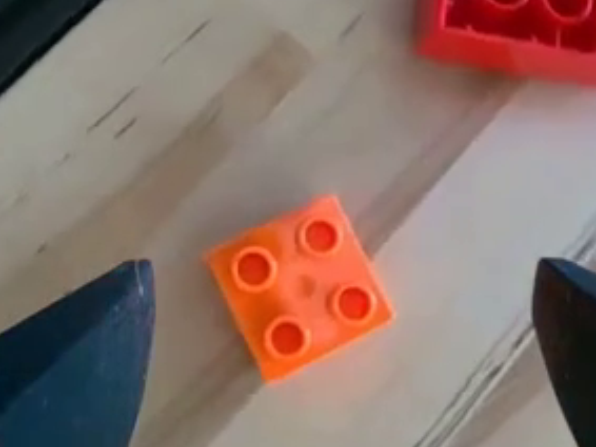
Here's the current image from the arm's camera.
- Centring the red block at pixel (552,3) horizontally in the frame: does it need to travel right or left?
A: right
B: left
- B
- In the picture, would the red block at pixel (552,3) be moved right or left to get to the small orange block at pixel (304,294)?
A: left
B: right
- A
- With the gripper camera view in mind, would the small orange block at pixel (304,294) be wider than 71 mm?
A: Yes
B: No
- B
- The small orange block at pixel (304,294) is the goal: which vertical direction on screen gets the red block at pixel (552,3) there?
A: down
B: up
- A
